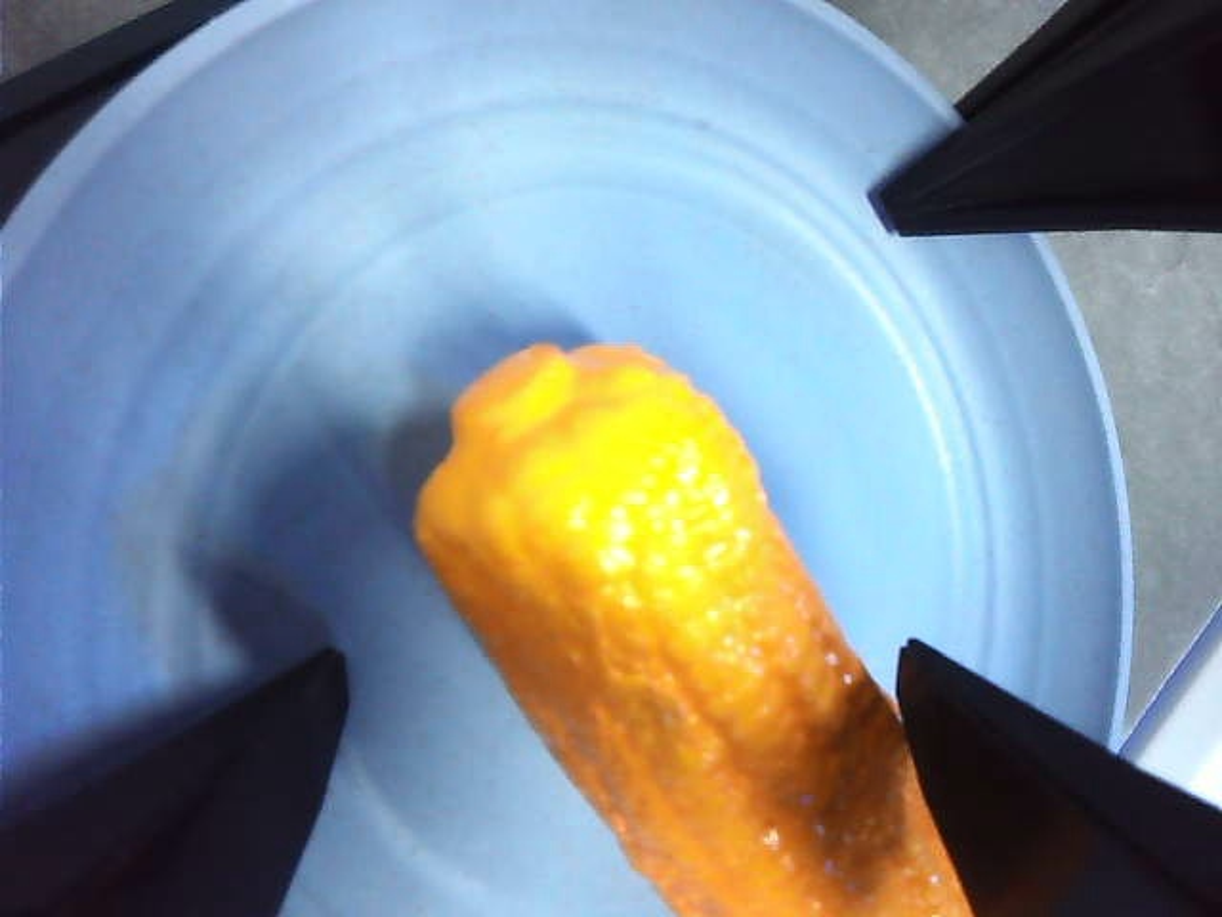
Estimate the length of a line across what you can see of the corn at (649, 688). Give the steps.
Physical span ≈ 4.5 cm
Opposite edges: (549, 746), (817, 593)
Span in pixels = sqrt((817 - 549)^2 + (746 - 593)^2) = 309 px
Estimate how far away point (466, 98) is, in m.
0.145
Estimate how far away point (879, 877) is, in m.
0.118
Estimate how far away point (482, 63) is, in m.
0.142
